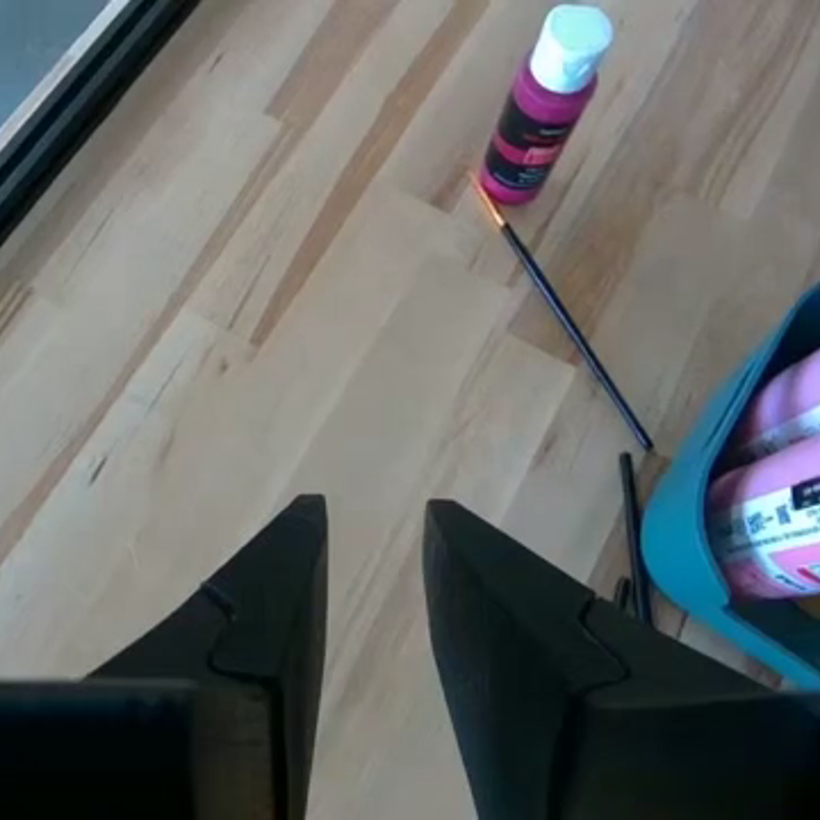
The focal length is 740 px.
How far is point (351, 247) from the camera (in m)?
0.366
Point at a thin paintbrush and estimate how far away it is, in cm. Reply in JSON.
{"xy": [506, 228], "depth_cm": 36.9}
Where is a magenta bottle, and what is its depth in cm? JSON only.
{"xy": [552, 89], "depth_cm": 30.2}
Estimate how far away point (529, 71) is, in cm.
30.5
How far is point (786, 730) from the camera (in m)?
0.037
